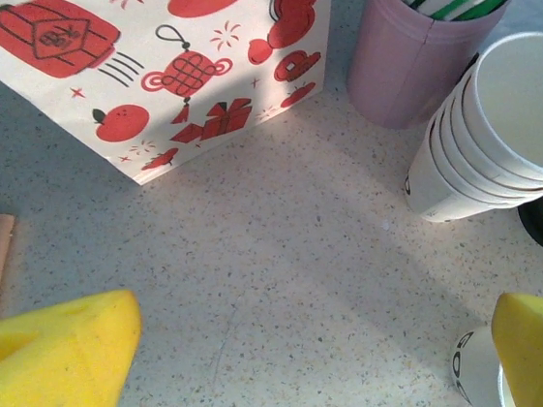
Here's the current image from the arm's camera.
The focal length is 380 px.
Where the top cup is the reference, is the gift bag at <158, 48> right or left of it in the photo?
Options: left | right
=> left
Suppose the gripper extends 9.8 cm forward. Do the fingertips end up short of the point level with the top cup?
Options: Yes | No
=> Yes
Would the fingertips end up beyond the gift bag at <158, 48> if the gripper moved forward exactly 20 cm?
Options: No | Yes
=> Yes
